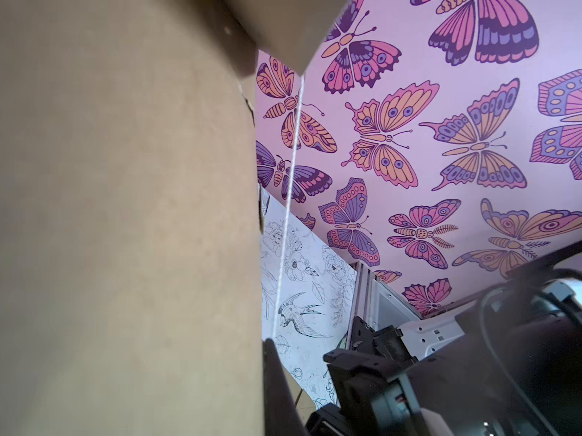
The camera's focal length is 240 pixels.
lens-to-point at (443, 308) distance (mm): 848
the point at (333, 325) depth (mm): 639
the point at (421, 336) camera depth (mm): 512
distance camera to the point at (413, 413) (mm): 137
